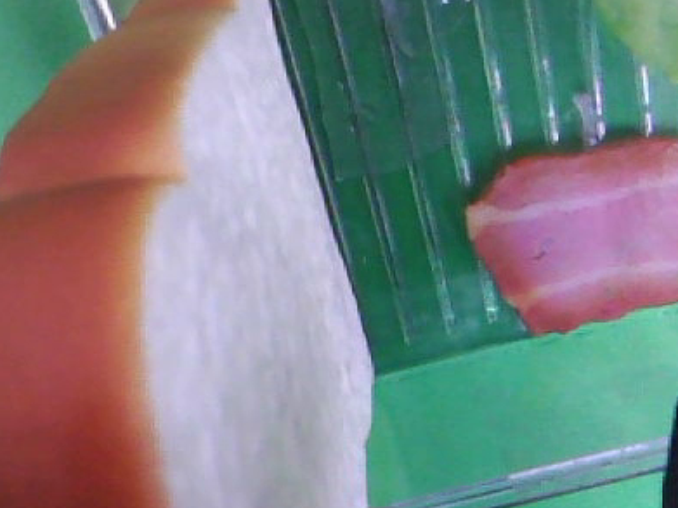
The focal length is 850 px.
How far off is point 155,314 from whoever took this picture? Answer in a sentence. The photo places point 155,314 at a depth of 66 mm.
Need to know the nearer one: point 7,416 or point 417,234. Answer in a sentence. Comparing point 7,416 and point 417,234, the smaller distance from the camera belongs to point 7,416.
Q: distance between point 155,314 and point 548,106? Answer in a sentence. Going straight from point 155,314 to point 548,106 covers 150 mm.
